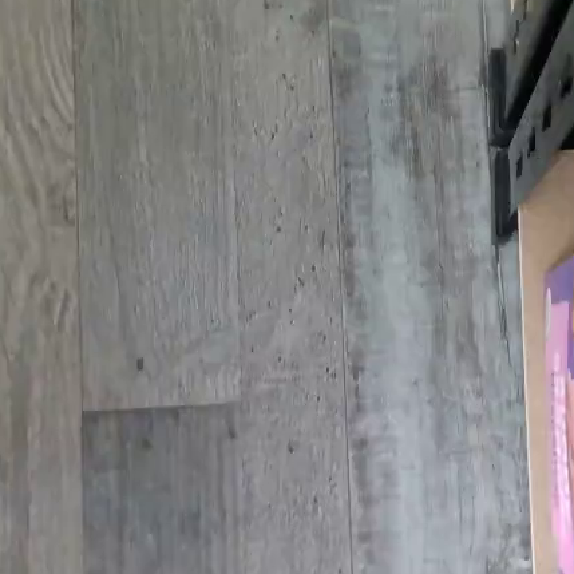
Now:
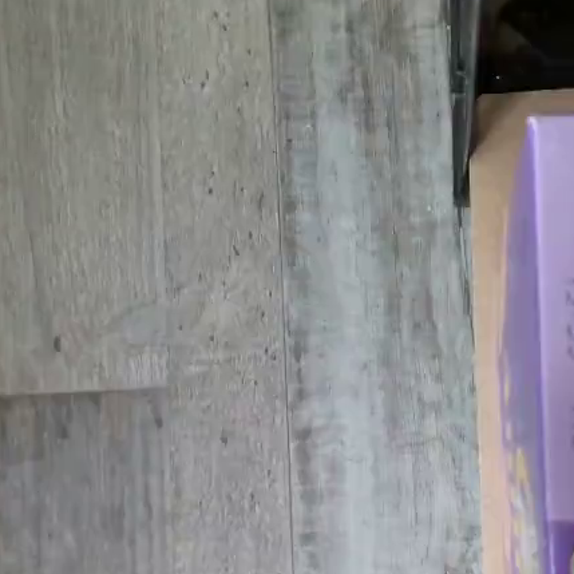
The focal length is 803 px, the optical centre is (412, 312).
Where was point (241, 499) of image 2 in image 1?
[305, 502]
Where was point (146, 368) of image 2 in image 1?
[221, 386]
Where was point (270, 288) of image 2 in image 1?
[331, 315]
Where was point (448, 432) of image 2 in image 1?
[489, 442]
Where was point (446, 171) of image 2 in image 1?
[485, 214]
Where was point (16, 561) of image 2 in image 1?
[100, 561]
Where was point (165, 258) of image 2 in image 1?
[238, 288]
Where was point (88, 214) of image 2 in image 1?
[170, 249]
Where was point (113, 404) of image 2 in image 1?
[190, 418]
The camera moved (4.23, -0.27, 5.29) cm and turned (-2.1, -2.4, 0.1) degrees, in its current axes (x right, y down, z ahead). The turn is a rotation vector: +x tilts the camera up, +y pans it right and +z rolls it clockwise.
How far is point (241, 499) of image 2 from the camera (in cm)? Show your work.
In image 1: (305, 502)
Lens distortion: small
Without the rotation = (305, 502) rotated by (2.1, 2.4, -0.1) degrees = (340, 471)
Disparity in x = 340 - 241 = 99 px
Pixels from centre = 340 - 412 = -72 px
Depth = (focal length × move right - pixels from centre × move ahead) / disparity = (803 × 4.23 - (-72) × 5.29) / 99 = (3396.69 - (-380.88)) / 99 = 3777.57 / 99 = 38.2 cm
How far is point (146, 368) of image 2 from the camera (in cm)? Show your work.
In image 1: (221, 386)
Lens distortion: small
Without the rotation = (221, 386) rotated by (2.1, 2.4, -0.1) degrees = (257, 356)
Disparity in x = 257 - 146 = 111 px
Pixels from centre = 257 - 412 = -155 px
Depth = (focal length × move right - pixels from centre × move ahead) / disparity = (803 × 4.23 - (-155) × 5.29) / 111 = (3396.69 - (-819.95)) / 111 = 4216.64 / 111 = 38.0 cm
